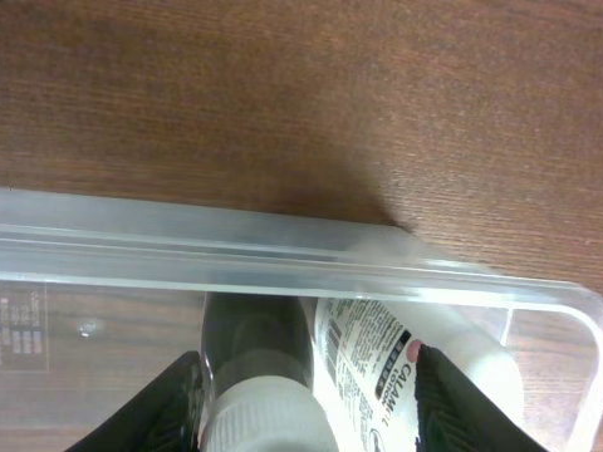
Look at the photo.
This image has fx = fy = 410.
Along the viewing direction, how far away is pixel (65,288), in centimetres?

18 centimetres

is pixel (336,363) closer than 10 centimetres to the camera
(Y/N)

N

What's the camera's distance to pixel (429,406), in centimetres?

8 centimetres

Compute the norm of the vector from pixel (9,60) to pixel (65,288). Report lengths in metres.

0.09 metres

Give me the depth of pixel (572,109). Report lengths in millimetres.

200 millimetres

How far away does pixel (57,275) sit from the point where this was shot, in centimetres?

8 centimetres

